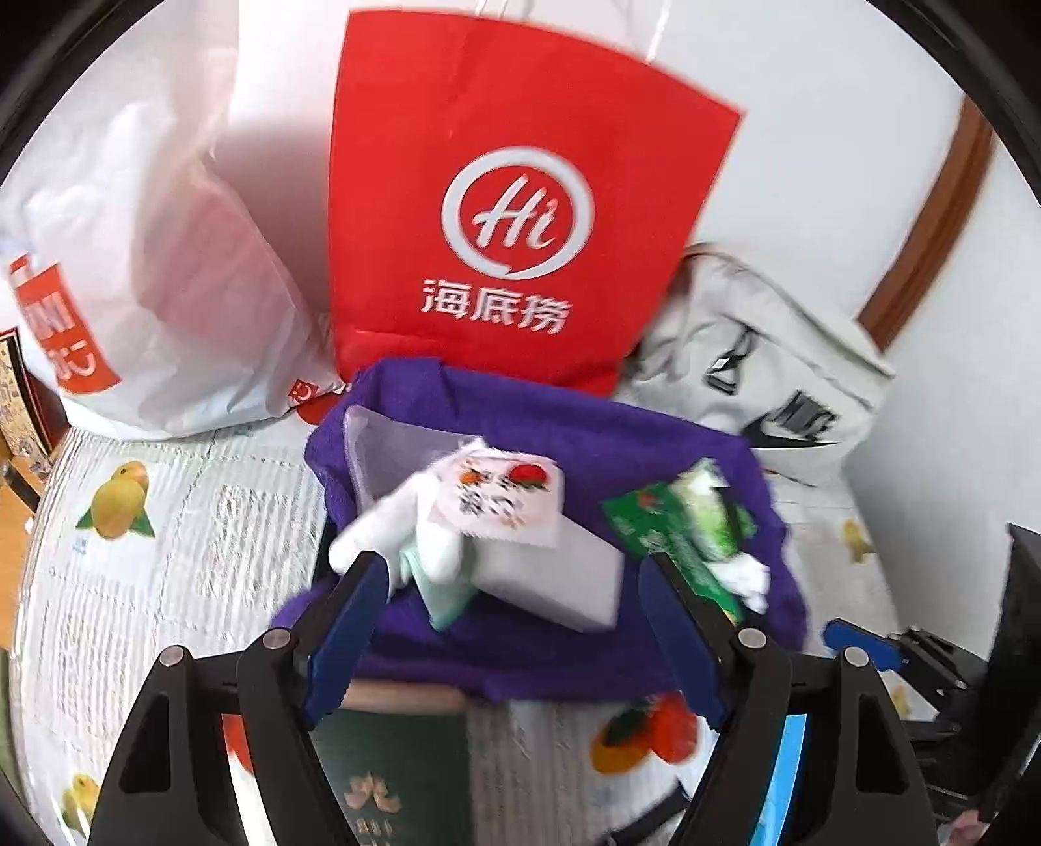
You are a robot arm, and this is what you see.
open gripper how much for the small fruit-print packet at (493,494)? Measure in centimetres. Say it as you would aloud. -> Six centimetres.
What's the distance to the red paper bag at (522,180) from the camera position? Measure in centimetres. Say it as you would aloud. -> Eighteen centimetres.
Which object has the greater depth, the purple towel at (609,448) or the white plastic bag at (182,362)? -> The purple towel.
